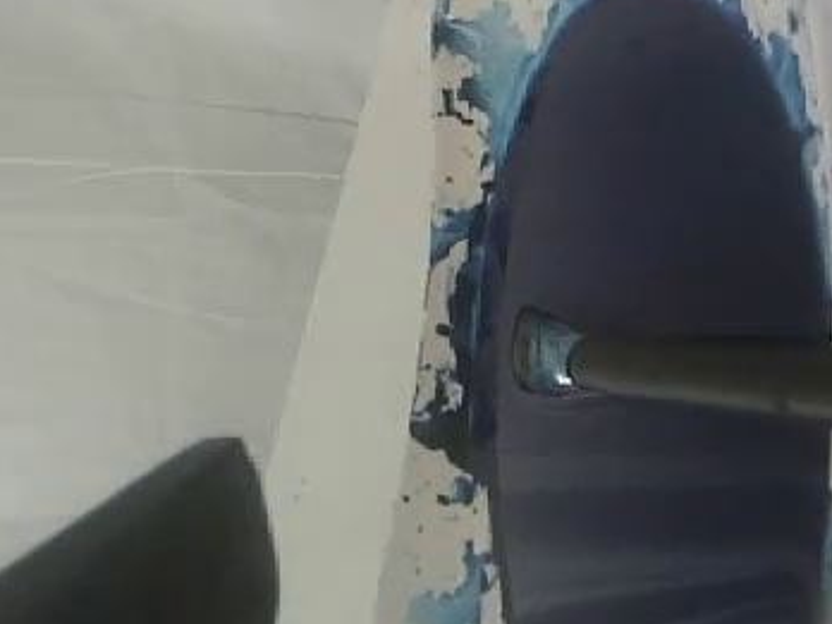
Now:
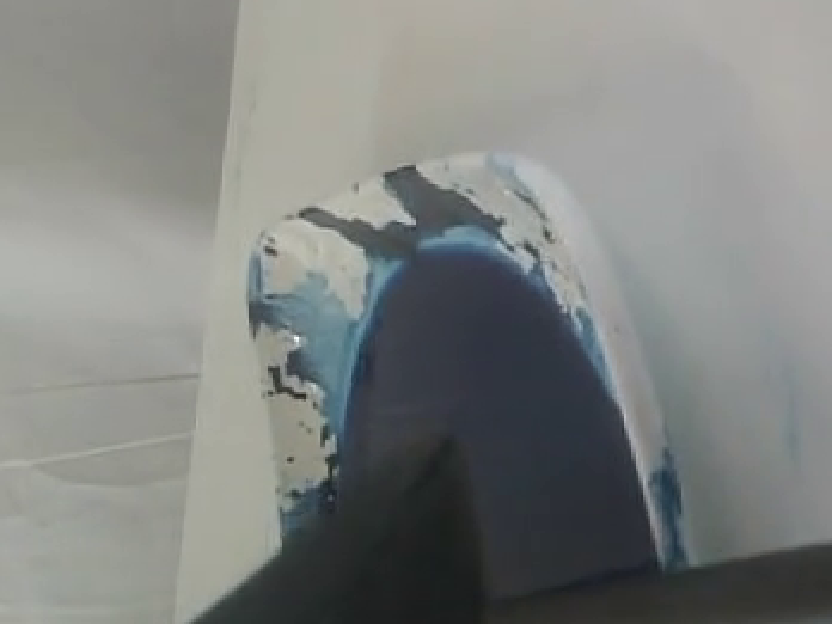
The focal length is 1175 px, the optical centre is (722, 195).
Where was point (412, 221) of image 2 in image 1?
out of view
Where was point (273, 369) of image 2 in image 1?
[446, 92]
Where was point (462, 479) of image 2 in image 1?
on the gripper
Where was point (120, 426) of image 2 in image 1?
[278, 155]
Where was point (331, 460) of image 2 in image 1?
[487, 186]
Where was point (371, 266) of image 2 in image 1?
out of view
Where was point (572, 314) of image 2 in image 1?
[764, 39]
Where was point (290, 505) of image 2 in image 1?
[442, 222]
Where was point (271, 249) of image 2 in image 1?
out of view
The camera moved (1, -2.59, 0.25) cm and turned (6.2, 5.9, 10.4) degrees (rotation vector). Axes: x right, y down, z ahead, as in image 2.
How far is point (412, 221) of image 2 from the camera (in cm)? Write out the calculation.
Match in image 1: out of view, so can't triangulate
Depth by eye ~ 28.2 cm
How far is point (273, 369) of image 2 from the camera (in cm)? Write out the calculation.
Match in image 1: (446, 92)
Lens distortion: small
Corrected for the turn = (446, 92) rotated by (-6.2, -5.9, -10.4) degrees = (313, 282)
Parallax in y = 282 - 369 = -87 px
Pixels from centre = 282 - 195 = 87 px
Depth = (focal length * move down - pixels from centre * move ahead) / parallax = (1175 * (-2.59) - 87 * 0.25) / (-87) = (-3043.25 - 21.75) / (-87) = -3065 / (-87) = 35.2 cm
